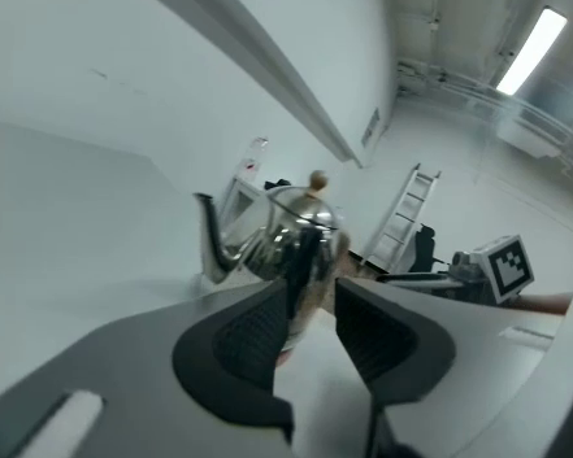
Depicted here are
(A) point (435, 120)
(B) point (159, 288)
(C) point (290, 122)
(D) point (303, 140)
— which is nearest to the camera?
(B) point (159, 288)

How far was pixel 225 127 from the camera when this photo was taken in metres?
0.95

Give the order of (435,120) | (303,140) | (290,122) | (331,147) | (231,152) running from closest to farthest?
1. (231,152)
2. (290,122)
3. (303,140)
4. (331,147)
5. (435,120)

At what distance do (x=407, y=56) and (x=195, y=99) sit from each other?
271.2 centimetres

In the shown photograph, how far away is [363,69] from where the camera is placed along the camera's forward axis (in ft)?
4.31

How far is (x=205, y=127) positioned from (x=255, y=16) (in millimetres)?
562

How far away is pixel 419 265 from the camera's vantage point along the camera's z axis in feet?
7.74

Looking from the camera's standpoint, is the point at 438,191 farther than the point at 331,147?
Yes

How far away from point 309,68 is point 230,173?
2.661 ft

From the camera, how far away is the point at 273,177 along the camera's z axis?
1552mm

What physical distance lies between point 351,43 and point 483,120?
2.90 m

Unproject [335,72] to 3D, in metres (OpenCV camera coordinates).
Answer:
(0.329, -1.115, 1.087)

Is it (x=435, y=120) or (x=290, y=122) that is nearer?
(x=290, y=122)

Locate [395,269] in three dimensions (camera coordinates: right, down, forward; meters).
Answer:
(1.654, 0.677, 2.780)

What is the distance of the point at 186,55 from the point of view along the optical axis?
0.57m

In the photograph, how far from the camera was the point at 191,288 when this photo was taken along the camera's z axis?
287 mm

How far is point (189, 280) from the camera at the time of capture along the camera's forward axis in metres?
0.30

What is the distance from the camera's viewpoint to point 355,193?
310.2 centimetres

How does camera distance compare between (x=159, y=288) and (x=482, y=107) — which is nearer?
(x=159, y=288)

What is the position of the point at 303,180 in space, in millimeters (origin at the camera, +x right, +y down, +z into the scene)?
(169, -492, 1966)

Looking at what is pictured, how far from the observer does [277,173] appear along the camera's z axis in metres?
1.56

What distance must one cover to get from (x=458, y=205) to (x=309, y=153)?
248.0 centimetres

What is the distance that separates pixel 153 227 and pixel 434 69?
3085 mm
